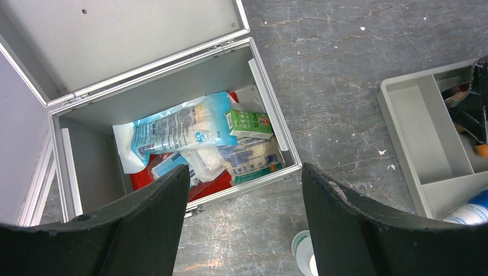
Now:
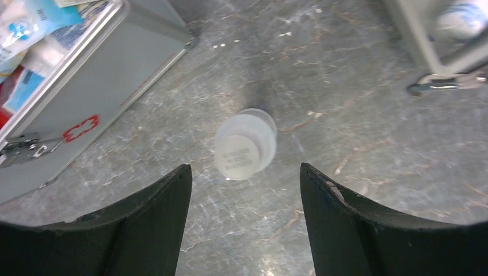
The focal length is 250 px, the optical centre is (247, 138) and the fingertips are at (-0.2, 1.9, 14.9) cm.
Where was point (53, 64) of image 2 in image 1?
[202, 158]
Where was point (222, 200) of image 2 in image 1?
out of view
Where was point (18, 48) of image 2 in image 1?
[192, 145]
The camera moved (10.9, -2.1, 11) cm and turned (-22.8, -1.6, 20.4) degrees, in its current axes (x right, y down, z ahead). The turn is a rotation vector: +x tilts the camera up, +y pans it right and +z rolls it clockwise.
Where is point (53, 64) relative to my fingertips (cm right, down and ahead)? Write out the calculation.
Match in image 1: (202, 158)
Lens distortion: small
With the camera's turn undone = (202, 158) rotated by (22.8, 1.6, -20.4) degrees = (200, 72)
Shift in x = 200 − 53 = 147 px
Pixels from centre = 200 − 247 = -47 px
Depth = (focal length × move right − pixels from centre × move ahead) ÷ shift = (250 × 10.9 − (-47) × 11) ÷ 147 = (2725 − (-517)) ÷ 147 = 3242 ÷ 147 = 22.1 cm
Right of the camera ≈ -17.5 cm
Down from the camera ≈ -6.7 cm
From the fingertips = (right, down, depth) − fingertips = (-17.5, -6.7, 22.1) − (-0.2, 1.9, 14.9) = (-17.3, -8.6, 7.2) cm
Between the fingers? no
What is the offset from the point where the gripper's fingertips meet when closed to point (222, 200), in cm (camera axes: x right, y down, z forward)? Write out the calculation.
Match in image 1: out of view, so can't triangulate
Depth by eye ≈ 26.8 cm
Right of the camera = (x − centre x) × depth ÷ focal length = (222 − 247) × 26.8 ÷ 250 = -2.7 cm
Down from the camera = (y − centre y) × depth ÷ focal length = (200 − 138) × 26.8 ÷ 250 = 6.6 cm
From the fingertips = (right, down, depth) − fingertips = (-2.7, 6.6, 26.8) − (-0.2, 1.9, 14.9) = (-2.5, 4.7, 11.9) cm
Between the fingers? no
